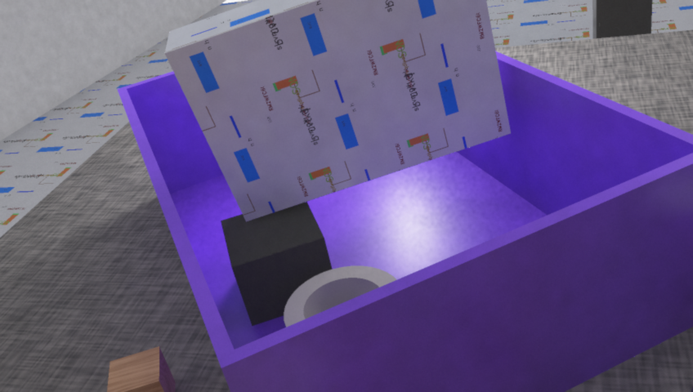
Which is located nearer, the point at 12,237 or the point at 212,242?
the point at 212,242

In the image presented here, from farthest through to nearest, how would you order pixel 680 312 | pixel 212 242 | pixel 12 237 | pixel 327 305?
pixel 12 237, pixel 212 242, pixel 327 305, pixel 680 312

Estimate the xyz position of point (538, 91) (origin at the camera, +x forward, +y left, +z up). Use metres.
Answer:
(0.701, -0.195, 0.107)

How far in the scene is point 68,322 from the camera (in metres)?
0.78

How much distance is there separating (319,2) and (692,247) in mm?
377

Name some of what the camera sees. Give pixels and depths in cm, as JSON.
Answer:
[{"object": "box", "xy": [274, 257], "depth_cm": 67.6}]

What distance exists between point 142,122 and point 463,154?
43.7 cm

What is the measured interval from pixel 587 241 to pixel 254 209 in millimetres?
355

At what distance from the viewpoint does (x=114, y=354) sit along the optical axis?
716 millimetres

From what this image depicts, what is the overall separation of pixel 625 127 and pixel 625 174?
0.153 ft

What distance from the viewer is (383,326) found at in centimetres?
45.6

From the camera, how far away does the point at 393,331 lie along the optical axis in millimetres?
462

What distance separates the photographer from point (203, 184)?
1.00 metres

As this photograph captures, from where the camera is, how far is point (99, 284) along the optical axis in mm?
834

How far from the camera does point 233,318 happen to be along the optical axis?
725mm

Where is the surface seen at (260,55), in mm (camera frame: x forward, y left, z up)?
(636, 80, 130)

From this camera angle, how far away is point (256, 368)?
430 mm

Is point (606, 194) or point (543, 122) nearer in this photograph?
point (606, 194)
